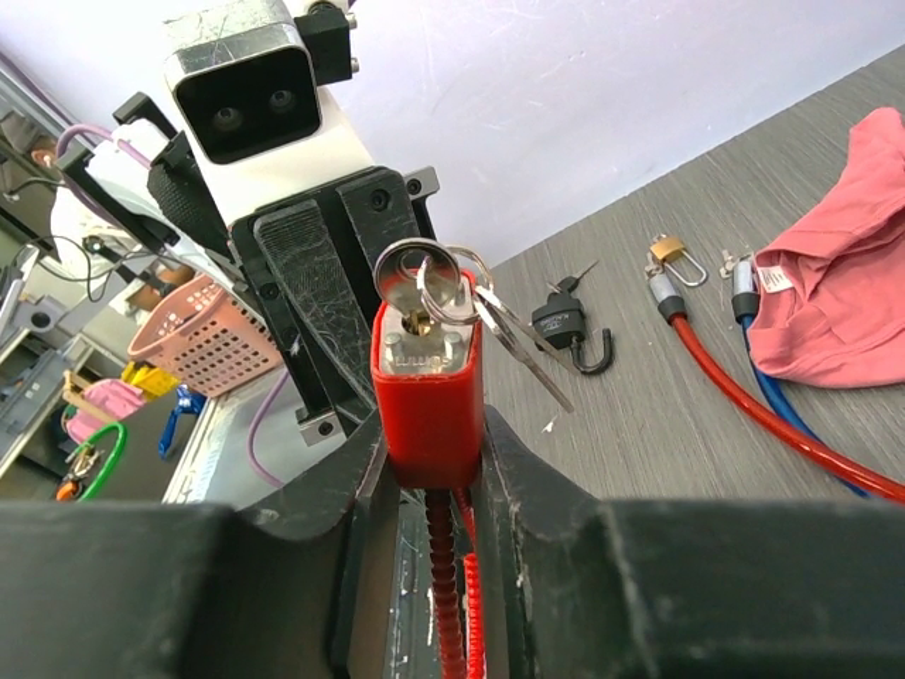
end effector lateral offset to the cloth at [830, 324]:
Right by 30.5 cm.
the cloth at [830, 324] depth estimate:
43.1 cm.
